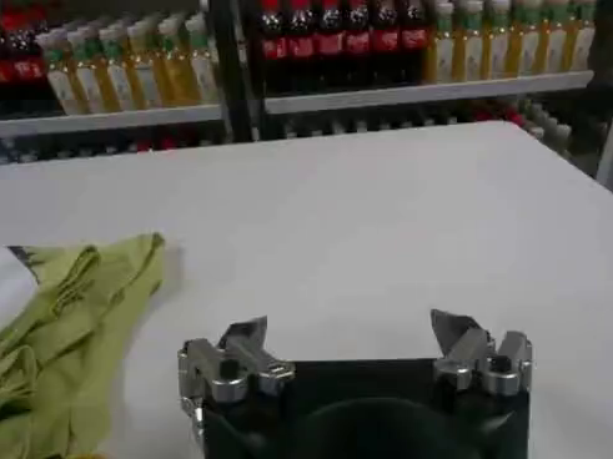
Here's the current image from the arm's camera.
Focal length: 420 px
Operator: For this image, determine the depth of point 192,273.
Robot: It's about 15.0 in away.
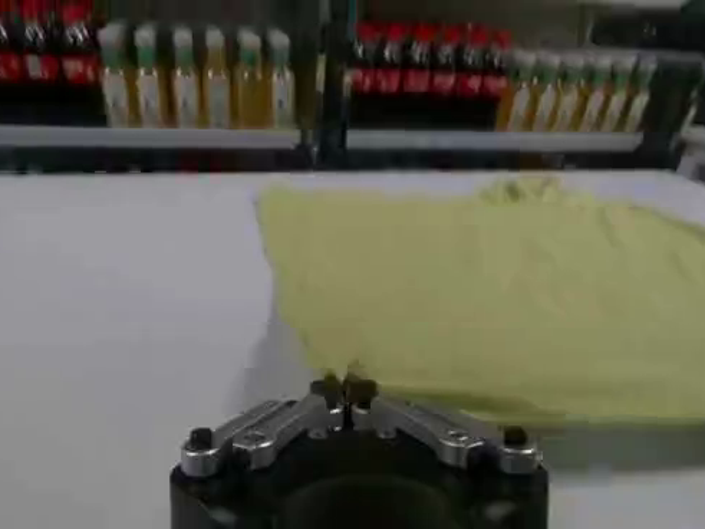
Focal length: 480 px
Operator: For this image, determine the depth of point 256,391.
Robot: It's about 11.1 in away.
